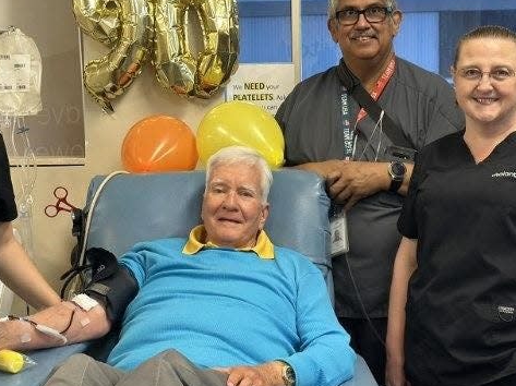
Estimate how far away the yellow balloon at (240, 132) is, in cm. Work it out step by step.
Edges: (195, 135), (283, 136)
Physical size ≈ 25.0 cm
Size in the image = √((283 − 195)² + (136 − 135)²) = 88 px
Focal length ≈ 960 px
Depth = focal length × physical size / size in the image = 960 × 25.0 / 88 = 272.7 cm
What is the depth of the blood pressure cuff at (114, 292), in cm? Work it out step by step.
Edges: (86, 252), (128, 305)
Physical size ≈ 16.9 cm
Size in the image = √((128 − 86)² + (305 − 252)²) = 68 px
Depth = focal length × physical size / size in the image = 960 × 16.9 / 68 = 238.6 cm
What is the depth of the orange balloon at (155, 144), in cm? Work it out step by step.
Edges: (121, 146), (197, 146)
Physical size ≈ 22.7 cm
Size in the image = 197 − 121 = 76 px
Depth = focal length × physical size / size in the image = 960 × 22.7 / 76 = 286.7 cm
